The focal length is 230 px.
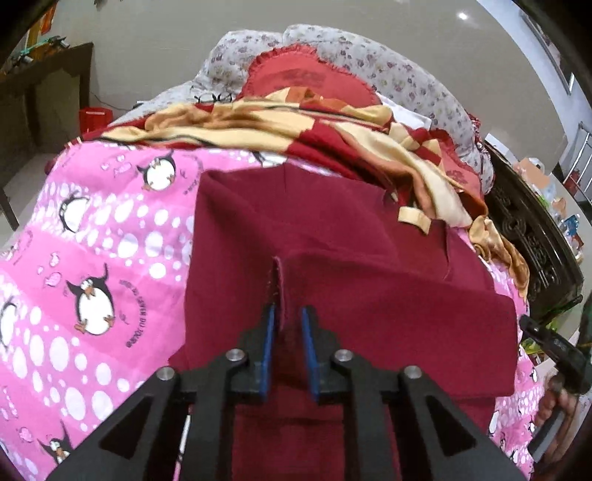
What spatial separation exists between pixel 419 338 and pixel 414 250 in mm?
91

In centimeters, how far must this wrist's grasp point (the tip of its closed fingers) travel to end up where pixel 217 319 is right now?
4.3

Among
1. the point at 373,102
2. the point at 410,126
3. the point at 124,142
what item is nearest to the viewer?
the point at 124,142

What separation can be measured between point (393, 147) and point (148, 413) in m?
0.341

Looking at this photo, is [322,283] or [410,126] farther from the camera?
[410,126]

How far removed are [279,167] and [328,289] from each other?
10.7 centimetres

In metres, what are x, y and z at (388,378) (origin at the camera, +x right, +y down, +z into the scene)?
(0.037, 0.045, 0.066)

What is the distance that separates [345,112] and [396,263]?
1.071 feet

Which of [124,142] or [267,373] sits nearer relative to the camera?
[267,373]

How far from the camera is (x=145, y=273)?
0.493ft

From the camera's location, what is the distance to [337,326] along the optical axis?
0.147m

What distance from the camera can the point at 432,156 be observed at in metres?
0.382

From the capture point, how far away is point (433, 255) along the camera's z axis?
211mm

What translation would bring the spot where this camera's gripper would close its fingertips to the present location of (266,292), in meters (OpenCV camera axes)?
(-0.012, -0.010, 0.011)

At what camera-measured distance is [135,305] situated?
136 mm

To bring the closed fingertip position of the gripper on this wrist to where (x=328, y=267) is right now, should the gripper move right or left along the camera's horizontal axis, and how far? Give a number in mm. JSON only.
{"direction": "right", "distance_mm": 29}

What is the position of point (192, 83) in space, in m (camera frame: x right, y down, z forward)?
(-0.336, -0.611, 0.599)

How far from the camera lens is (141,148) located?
0.199 metres

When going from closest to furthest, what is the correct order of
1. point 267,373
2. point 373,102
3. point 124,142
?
point 267,373 < point 124,142 < point 373,102

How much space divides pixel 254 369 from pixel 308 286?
0.083m

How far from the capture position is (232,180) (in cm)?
15.7

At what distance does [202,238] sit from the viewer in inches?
5.62

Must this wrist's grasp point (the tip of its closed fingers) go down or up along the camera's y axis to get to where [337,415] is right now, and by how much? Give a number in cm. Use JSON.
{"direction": "down", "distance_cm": 7.5}

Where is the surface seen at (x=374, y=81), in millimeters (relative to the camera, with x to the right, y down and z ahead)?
(299, -582, 561)

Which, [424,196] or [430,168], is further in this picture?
[430,168]

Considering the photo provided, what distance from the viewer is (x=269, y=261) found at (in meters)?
0.144

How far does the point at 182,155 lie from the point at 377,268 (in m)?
0.206
